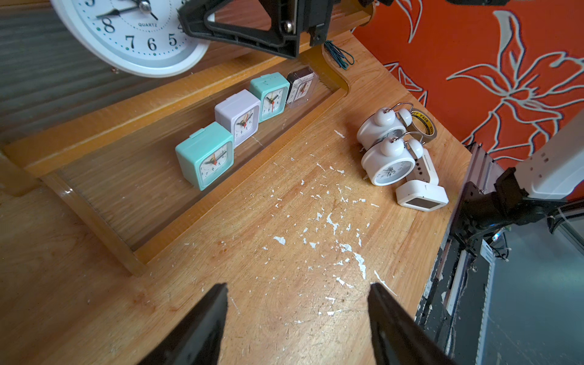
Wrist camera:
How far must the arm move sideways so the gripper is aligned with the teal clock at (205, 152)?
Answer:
Close to 10.0 centimeters to the left.
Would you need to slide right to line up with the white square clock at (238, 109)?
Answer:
no
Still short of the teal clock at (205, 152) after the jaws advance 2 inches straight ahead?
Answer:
yes
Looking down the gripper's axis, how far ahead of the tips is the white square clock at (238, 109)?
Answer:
21.9 centimeters ahead.
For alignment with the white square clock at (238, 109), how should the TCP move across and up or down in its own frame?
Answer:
It's 7.6 centimeters to the left and 4.0 centimeters up in the gripper's frame.
